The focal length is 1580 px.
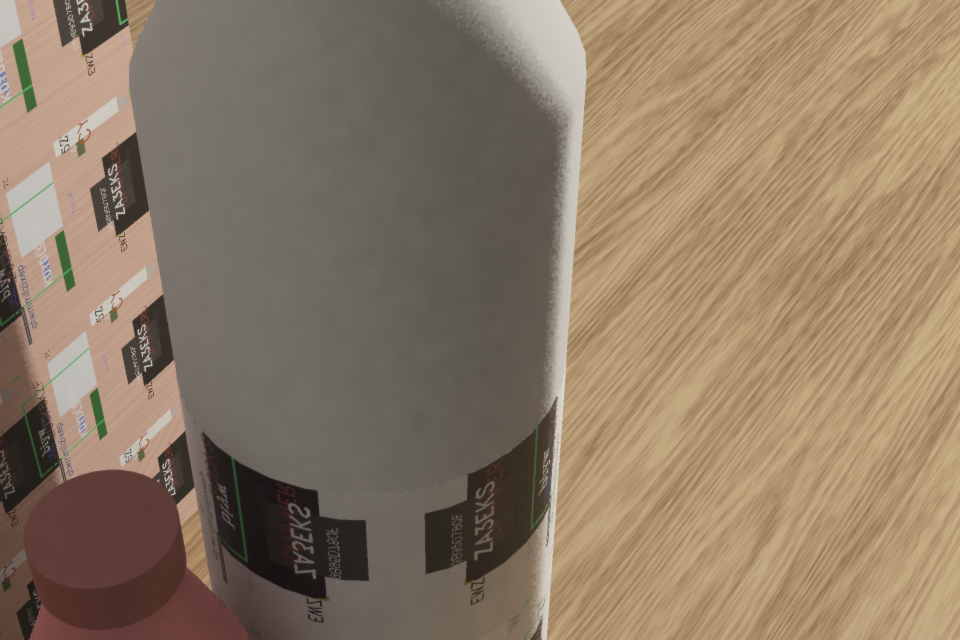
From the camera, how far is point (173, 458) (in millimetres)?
497

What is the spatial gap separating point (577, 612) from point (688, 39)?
33.4 centimetres

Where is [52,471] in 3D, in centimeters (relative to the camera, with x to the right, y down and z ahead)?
(-12.0, 4.2, 44.2)

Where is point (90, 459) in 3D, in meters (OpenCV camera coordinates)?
(-0.113, 0.040, 0.456)

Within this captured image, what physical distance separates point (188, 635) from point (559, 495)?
226 millimetres

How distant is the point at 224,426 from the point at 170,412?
0.536 ft

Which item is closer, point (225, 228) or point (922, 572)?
point (225, 228)

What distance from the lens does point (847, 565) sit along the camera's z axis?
0.51m

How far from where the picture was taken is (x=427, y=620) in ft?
1.18

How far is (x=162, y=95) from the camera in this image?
0.932 ft

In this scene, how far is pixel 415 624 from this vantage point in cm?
35.8

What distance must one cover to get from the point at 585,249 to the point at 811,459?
132 mm

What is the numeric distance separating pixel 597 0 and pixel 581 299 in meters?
0.21

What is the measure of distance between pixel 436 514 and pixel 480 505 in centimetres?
1.1

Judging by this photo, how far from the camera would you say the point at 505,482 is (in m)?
0.34

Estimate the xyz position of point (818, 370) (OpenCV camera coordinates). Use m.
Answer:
(0.123, 0.018, 0.575)

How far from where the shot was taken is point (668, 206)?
0.64 m

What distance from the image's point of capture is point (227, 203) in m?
0.28

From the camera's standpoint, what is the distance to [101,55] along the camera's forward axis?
0.39 metres

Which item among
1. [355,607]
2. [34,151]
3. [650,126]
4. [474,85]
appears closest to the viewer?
[474,85]

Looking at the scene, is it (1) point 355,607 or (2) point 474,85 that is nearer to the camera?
(2) point 474,85

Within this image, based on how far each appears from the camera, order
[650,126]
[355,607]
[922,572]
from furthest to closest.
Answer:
[650,126]
[922,572]
[355,607]

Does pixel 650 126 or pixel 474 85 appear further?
pixel 650 126
